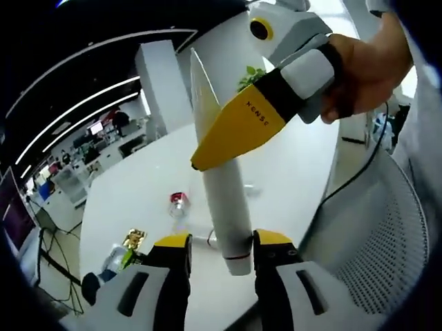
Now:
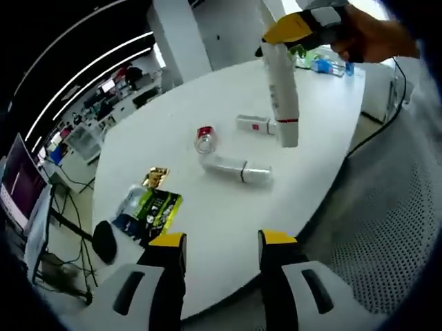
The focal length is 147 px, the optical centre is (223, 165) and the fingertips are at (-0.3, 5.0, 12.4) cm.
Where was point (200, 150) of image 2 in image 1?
[173, 215]
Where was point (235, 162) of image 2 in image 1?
[203, 229]
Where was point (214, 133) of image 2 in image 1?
[186, 198]
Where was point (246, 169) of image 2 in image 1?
[212, 238]
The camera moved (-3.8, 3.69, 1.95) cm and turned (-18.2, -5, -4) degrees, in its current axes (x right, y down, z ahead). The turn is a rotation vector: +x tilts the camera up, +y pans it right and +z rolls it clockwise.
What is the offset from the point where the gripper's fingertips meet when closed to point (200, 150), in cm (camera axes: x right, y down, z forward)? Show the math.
Match in image 1: (173, 215)
Lens distortion: too large to triangulate
Estimated depth ≈ 30.8 cm
Right of the camera = (x - centre x) * depth / focal length = (200 - 223) * 30.8 / 147 = -4.8 cm
Down from the camera = (y - centre y) * depth / focal length = (150 - 165) * 30.8 / 147 = -3.1 cm
From the fingertips = (right, down, depth) - fingertips = (-4.8, -3.1, 30.8) - (-0.3, 5.0, 12.4) = (-4.5, -8.1, 18.4) cm
Would closing now pinch that exact spot? no
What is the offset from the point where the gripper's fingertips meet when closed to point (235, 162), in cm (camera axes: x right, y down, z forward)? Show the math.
Match in image 1: (203, 229)
Lens distortion: too large to triangulate
Estimated depth ≈ 23.2 cm
Right of the camera = (x - centre x) * depth / focal length = (235 - 223) * 23.2 / 147 = 1.9 cm
Down from the camera = (y - centre y) * depth / focal length = (162 - 165) * 23.2 / 147 = -0.5 cm
From the fingertips = (right, down, depth) - fingertips = (1.9, -0.5, 23.2) - (-0.3, 5.0, 12.4) = (2.2, -5.5, 10.8) cm
Would closing now pinch that exact spot? no
